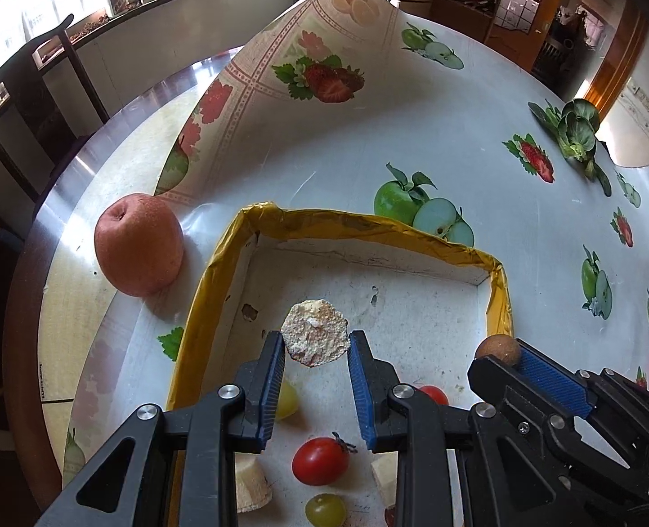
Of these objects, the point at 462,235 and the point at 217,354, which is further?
the point at 462,235

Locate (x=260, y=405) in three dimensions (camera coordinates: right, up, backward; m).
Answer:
(-0.019, -0.043, -0.074)

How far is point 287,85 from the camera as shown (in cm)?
23.0

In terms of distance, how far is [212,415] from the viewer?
67 millimetres

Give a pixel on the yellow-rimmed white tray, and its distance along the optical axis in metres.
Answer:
[364,229], 0.175 metres

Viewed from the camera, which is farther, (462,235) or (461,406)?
(462,235)

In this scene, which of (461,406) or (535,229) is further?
(535,229)

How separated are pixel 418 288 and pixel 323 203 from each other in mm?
98

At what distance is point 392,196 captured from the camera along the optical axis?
0.219 meters

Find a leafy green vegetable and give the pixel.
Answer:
(576,129)

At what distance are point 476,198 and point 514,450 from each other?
22.2 centimetres

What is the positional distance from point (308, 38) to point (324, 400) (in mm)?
329

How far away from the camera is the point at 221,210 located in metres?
0.213

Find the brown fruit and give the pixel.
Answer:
[499, 351]

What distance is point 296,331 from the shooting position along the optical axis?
0.116 meters

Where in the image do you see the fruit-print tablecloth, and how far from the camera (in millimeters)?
(310, 61), 234 millimeters

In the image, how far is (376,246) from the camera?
0.186 metres

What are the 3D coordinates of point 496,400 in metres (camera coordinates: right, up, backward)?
(0.070, -0.055, -0.086)

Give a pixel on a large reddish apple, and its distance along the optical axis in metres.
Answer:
[138, 245], 0.145 metres

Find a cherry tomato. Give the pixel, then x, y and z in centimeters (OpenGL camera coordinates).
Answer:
[321, 460], at (-0.1, -10.6, -12.2)

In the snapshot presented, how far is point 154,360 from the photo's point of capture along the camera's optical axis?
16.4 cm

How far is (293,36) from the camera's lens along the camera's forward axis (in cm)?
20.9

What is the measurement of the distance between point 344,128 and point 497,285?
185mm
